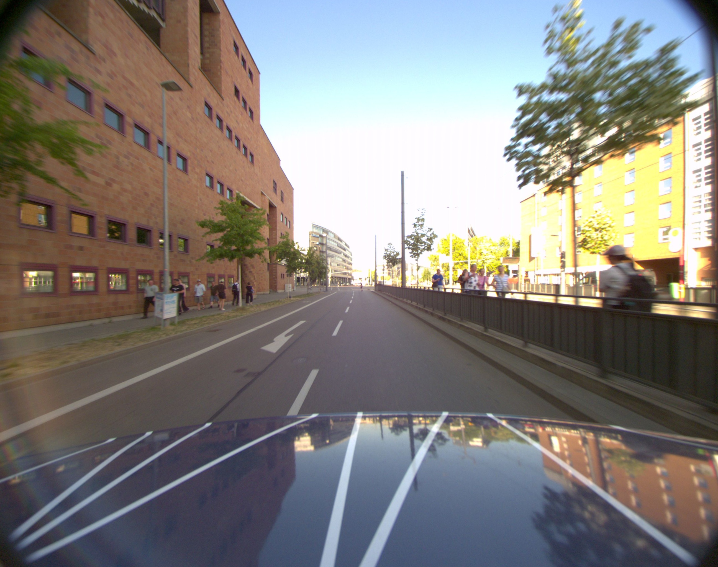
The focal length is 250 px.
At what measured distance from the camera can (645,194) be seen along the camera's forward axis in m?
31.2

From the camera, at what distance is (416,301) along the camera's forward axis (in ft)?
43.0

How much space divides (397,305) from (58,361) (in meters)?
13.6

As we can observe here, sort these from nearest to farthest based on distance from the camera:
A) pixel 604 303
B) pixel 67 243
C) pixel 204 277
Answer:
pixel 604 303 → pixel 67 243 → pixel 204 277

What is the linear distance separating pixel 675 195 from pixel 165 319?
156 feet

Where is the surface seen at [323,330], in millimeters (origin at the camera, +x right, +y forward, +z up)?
(-1346, 9181, -1595)

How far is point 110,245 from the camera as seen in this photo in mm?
9683

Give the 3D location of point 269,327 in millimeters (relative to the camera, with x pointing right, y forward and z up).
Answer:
(-3677, 10174, -1671)

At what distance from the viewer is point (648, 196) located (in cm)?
3072

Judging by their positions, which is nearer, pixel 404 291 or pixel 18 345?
pixel 18 345

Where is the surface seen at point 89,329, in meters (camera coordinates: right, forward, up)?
(-9.64, 8.97, -1.53)

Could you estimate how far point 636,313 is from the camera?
2.72 metres

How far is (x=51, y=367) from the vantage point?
17.5 feet

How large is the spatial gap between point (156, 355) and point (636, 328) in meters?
9.13

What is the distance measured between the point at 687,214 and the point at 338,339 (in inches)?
1644

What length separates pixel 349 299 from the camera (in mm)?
23458

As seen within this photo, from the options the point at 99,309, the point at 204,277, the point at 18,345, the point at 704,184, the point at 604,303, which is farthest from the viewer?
the point at 704,184

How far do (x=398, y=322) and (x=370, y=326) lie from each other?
120cm

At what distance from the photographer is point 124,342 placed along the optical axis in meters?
7.38

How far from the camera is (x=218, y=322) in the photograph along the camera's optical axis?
35.6 feet

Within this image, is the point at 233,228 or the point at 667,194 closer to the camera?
the point at 233,228

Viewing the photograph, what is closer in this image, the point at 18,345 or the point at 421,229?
the point at 18,345

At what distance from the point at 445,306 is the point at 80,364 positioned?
956cm
